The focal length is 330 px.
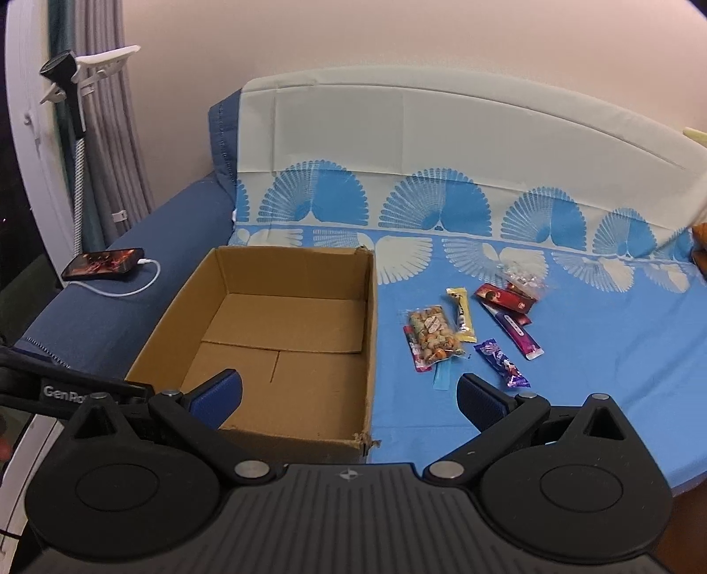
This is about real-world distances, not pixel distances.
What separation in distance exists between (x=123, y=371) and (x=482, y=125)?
874 mm

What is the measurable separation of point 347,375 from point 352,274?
183 mm

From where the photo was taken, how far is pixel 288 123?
71.6 centimetres

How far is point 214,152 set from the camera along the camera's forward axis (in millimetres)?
743

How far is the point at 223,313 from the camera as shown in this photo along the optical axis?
1.846 feet

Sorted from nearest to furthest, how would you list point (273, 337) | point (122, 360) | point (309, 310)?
1. point (122, 360)
2. point (273, 337)
3. point (309, 310)

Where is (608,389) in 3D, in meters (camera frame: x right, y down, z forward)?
(0.437, 0.158, 0.415)

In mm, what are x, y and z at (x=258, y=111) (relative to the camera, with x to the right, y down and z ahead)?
(-228, -458, 707)

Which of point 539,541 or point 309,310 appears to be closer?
point 539,541

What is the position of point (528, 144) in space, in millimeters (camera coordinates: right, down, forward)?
(441, -377, 670)

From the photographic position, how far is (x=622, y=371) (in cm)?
43.7

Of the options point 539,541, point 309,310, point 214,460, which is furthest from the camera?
point 309,310

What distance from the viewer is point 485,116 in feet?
2.165

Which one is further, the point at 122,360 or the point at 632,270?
the point at 632,270

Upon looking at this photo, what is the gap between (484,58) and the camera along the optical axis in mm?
689

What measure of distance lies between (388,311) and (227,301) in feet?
0.990

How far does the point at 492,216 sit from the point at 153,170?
1.131 metres

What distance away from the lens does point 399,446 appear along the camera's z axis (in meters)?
0.393

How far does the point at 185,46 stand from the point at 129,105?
11.52 inches

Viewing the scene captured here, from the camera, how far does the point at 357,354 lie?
0.490 metres

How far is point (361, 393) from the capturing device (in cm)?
43.2

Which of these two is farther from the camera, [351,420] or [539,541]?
[351,420]

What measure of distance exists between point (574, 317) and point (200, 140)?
1163 millimetres
